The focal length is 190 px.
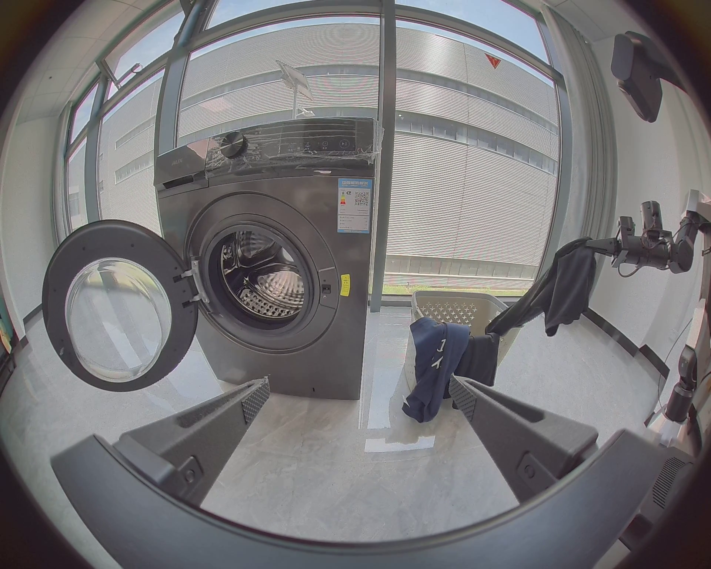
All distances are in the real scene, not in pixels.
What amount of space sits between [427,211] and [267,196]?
1005 millimetres

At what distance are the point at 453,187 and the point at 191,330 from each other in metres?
1.429

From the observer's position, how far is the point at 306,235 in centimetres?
40.3

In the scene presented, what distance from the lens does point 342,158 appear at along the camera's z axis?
320 millimetres

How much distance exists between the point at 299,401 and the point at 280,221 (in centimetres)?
62.4

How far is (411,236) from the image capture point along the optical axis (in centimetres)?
116.9

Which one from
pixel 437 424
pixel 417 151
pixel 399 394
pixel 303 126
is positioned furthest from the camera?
pixel 417 151

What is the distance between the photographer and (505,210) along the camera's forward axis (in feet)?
3.525

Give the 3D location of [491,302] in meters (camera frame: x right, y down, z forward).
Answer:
(0.562, 0.078, 0.689)

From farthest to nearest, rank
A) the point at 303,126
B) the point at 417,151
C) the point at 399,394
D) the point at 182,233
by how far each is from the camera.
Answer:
1. the point at 417,151
2. the point at 399,394
3. the point at 182,233
4. the point at 303,126

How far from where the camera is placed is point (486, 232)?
1.146 m

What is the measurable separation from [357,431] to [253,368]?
0.413 m

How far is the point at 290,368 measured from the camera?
56.4 cm

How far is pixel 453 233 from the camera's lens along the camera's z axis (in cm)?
115.7

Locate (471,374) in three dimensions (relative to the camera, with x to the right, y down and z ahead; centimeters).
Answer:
(36.1, 28.4, 50.8)

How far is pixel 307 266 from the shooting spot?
431 millimetres

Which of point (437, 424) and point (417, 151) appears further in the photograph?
point (417, 151)

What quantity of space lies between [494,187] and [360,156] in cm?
121.4

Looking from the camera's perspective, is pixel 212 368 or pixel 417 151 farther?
pixel 417 151

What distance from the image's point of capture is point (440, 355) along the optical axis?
1.590 feet

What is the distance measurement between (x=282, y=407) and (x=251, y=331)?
1.061 feet

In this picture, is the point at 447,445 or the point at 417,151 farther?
the point at 417,151

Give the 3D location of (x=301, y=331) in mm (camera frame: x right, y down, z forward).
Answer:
(-148, 131, 508)
